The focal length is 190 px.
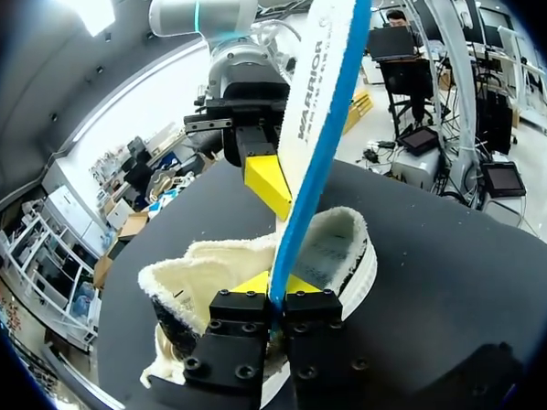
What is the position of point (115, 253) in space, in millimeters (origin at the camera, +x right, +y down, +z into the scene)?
(-1124, 343, 1005)

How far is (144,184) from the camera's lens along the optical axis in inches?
112.20

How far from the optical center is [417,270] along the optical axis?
0.13 metres

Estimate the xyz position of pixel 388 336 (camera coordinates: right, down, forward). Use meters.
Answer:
(0.088, 0.102, 0.104)

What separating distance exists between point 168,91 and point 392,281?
490.6 centimetres

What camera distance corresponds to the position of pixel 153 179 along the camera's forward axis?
1312 millimetres

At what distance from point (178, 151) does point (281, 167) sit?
449.1 centimetres

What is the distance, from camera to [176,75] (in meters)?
3.32

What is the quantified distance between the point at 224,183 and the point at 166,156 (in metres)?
4.09

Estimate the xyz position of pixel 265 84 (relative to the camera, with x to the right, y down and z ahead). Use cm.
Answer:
(-0.8, -11.0, 15.3)

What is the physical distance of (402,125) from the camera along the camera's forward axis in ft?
5.10

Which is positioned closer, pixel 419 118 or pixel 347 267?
pixel 347 267

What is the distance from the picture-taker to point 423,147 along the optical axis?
2.486ft

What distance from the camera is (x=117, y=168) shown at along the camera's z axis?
11.260ft

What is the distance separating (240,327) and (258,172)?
0.09 m

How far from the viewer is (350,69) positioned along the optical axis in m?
0.05

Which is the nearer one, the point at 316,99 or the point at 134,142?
the point at 316,99

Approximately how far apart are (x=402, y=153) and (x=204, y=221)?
1.01 metres

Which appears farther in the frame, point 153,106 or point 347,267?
point 153,106

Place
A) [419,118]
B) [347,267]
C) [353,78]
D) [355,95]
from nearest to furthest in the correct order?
[353,78] → [347,267] → [419,118] → [355,95]

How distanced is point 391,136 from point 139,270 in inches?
80.83

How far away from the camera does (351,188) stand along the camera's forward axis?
241 mm

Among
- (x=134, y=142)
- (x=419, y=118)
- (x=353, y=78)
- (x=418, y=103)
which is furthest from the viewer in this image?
(x=134, y=142)
